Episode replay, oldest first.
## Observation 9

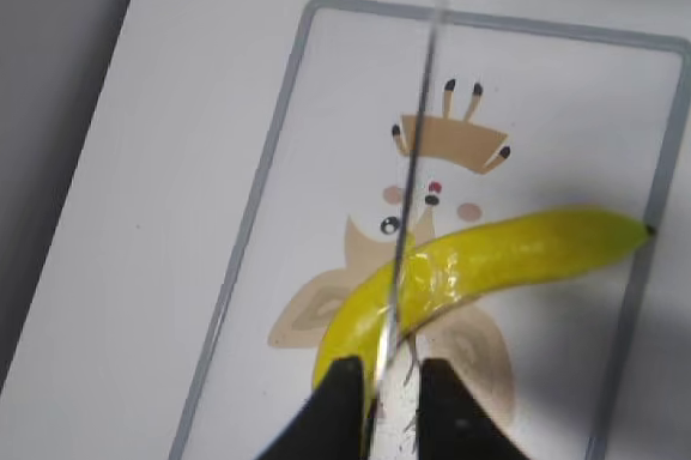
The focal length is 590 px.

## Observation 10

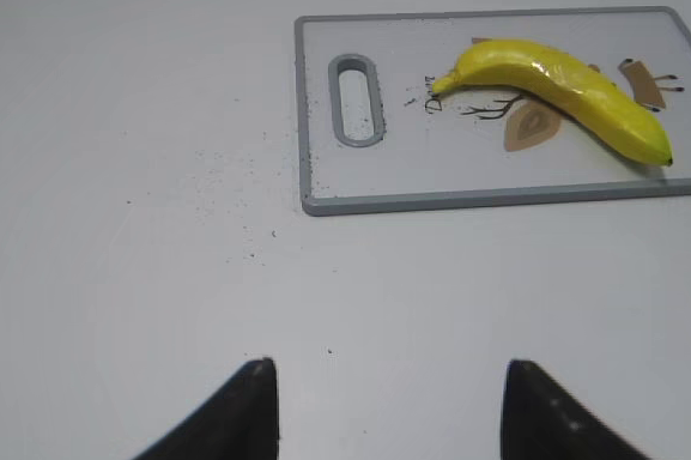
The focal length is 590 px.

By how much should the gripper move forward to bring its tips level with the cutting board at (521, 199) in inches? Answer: 12.3 in from the fingertips.
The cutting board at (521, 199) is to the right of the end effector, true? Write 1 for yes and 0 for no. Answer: 1
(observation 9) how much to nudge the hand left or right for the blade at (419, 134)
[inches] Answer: Maybe 0.7 in to the right.
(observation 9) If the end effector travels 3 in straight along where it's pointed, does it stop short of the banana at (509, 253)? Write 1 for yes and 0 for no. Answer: 1
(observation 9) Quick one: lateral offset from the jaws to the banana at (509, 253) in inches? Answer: About 2.2 in to the right.
